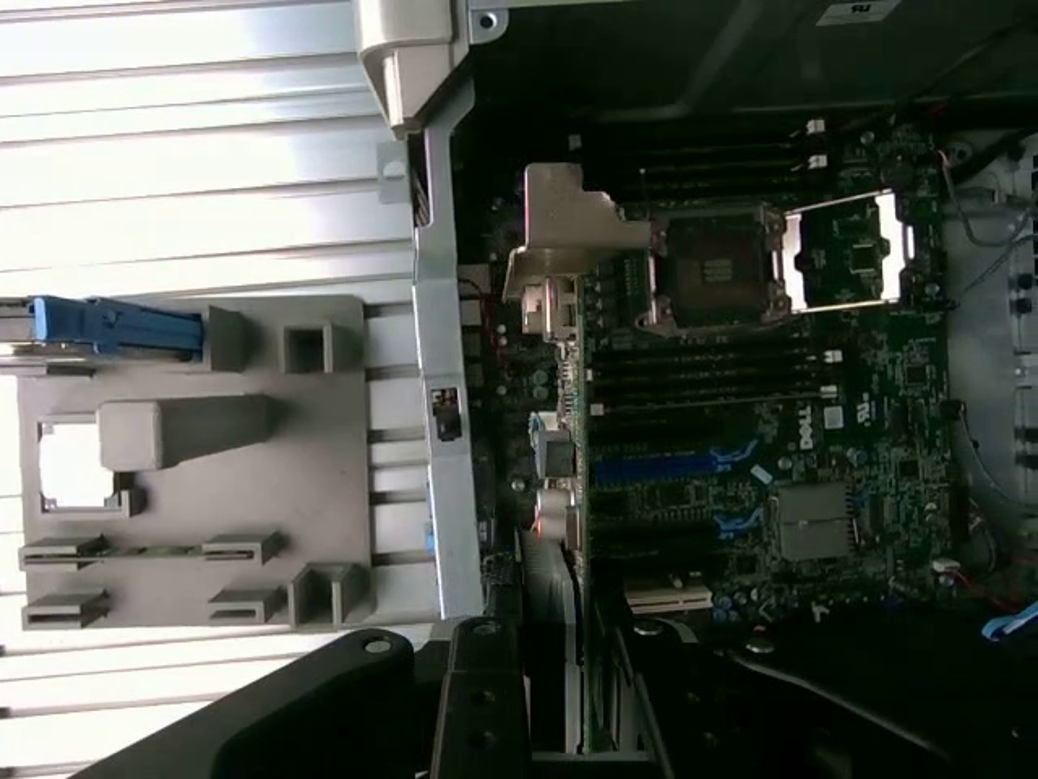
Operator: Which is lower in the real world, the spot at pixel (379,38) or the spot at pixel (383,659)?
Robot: the spot at pixel (379,38)
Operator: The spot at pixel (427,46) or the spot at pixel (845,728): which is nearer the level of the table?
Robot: the spot at pixel (427,46)
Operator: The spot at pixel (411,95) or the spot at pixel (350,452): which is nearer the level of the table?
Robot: the spot at pixel (350,452)
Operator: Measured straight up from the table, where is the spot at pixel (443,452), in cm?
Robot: 16.6cm
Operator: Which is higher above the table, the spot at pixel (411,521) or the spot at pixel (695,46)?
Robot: the spot at pixel (695,46)
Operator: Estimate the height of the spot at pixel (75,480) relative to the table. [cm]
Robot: 2.3cm
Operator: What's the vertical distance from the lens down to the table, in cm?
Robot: 40.4cm
